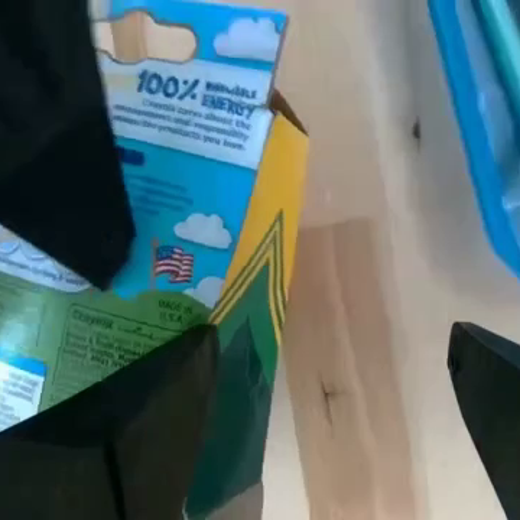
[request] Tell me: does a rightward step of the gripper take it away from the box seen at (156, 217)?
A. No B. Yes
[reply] B
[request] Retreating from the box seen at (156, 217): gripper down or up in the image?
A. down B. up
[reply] A
